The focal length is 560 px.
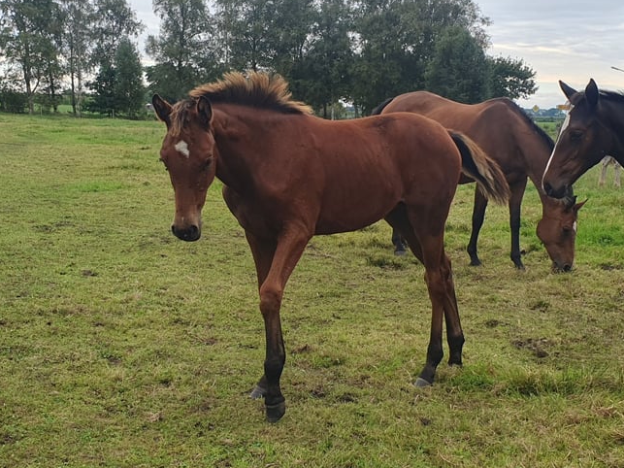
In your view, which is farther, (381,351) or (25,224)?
(25,224)

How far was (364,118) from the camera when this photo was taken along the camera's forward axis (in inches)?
165

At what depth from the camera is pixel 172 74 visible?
46539 millimetres

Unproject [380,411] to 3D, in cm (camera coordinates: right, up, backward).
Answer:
(43, -110, -348)

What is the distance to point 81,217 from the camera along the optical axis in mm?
8794

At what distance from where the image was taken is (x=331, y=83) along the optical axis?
4563 cm

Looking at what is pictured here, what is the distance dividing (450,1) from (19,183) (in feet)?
145

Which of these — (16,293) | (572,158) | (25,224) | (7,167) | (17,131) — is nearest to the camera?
(572,158)

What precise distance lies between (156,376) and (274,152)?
1759 millimetres

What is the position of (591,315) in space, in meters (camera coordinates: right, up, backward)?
(2.65, -0.77, -5.36)

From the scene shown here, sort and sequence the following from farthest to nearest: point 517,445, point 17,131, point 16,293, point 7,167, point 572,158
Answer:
1. point 17,131
2. point 7,167
3. point 16,293
4. point 572,158
5. point 517,445

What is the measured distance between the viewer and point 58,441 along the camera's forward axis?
10.0 ft

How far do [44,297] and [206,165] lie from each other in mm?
3063

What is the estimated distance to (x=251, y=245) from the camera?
3854 mm

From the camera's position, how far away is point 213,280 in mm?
6145

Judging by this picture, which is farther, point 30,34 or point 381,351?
point 30,34

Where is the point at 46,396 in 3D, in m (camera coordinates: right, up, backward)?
(-1.69, -1.03, -3.55)

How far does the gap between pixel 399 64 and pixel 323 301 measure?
42.3 meters

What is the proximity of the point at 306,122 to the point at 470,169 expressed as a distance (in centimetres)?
157

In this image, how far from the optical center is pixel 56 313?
4.97 meters

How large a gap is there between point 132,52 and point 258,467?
5261 centimetres

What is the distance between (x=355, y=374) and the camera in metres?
4.05

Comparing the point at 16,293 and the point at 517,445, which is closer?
the point at 517,445
